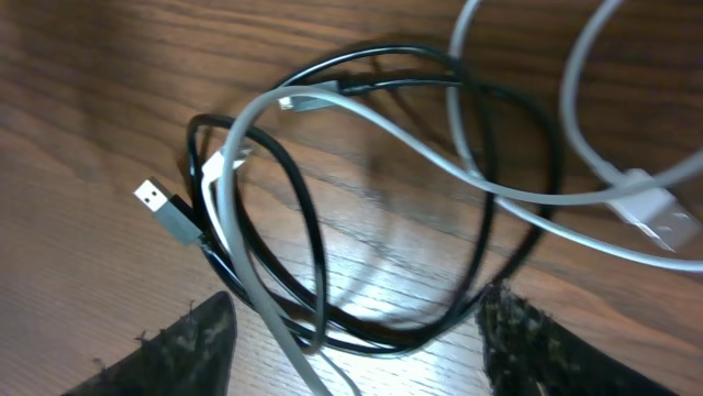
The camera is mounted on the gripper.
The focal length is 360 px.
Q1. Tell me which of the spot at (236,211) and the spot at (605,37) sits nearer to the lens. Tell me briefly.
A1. Going with the spot at (605,37).

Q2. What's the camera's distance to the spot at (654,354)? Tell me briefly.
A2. 12.8cm.

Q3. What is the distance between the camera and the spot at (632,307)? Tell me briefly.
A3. 12.8cm from the camera.

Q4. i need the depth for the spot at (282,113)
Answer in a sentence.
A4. The camera is 15.7cm from the spot at (282,113).

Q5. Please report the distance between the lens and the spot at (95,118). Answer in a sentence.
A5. The depth is 18.9cm.

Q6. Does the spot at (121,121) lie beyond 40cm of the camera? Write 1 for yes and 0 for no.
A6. 0

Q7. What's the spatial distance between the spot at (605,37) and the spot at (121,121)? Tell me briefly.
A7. About 21.5cm.

